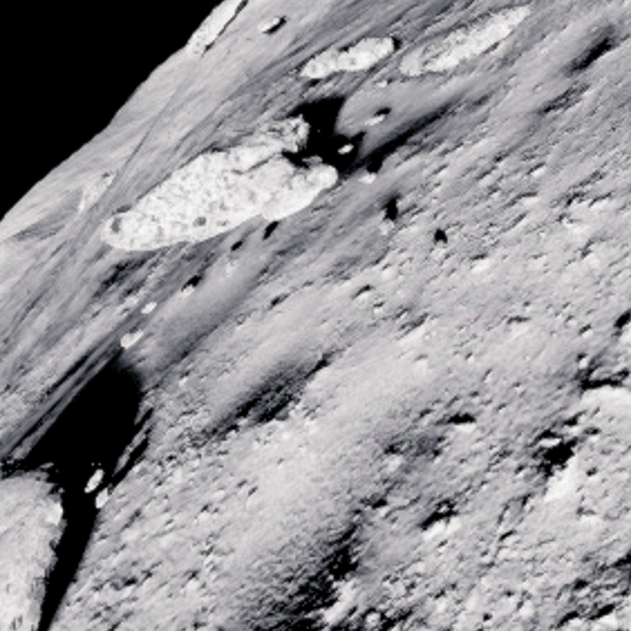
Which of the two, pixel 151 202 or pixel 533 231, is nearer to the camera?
pixel 533 231

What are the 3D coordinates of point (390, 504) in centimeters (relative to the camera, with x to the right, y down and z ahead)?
(24, 54, 232)

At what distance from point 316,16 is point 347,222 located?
884 cm

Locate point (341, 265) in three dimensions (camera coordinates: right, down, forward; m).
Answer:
(0.14, -0.27, 3.66)

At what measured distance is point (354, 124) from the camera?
5199 millimetres

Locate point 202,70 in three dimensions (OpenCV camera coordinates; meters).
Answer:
(-2.46, -5.33, 15.08)

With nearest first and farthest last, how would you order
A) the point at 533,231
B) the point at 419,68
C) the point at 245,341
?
the point at 533,231, the point at 245,341, the point at 419,68

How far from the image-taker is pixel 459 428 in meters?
2.31

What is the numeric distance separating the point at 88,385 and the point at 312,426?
274 cm

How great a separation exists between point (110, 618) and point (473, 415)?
156cm

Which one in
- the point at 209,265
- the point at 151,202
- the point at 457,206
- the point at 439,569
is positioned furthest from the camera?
the point at 209,265

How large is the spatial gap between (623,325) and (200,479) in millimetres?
1833

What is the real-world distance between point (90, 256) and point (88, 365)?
645 cm

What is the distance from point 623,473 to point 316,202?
3.04 meters

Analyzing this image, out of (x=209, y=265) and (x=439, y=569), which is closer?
(x=439, y=569)

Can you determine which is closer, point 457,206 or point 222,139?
point 457,206

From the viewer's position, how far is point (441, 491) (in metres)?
2.21

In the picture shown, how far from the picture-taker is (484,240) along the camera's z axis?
2894 millimetres

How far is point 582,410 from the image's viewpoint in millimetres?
2019

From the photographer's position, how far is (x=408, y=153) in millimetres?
4094

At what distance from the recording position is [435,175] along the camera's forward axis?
3636 mm

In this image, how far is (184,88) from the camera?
1536 cm

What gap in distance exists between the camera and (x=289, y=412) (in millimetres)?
3038
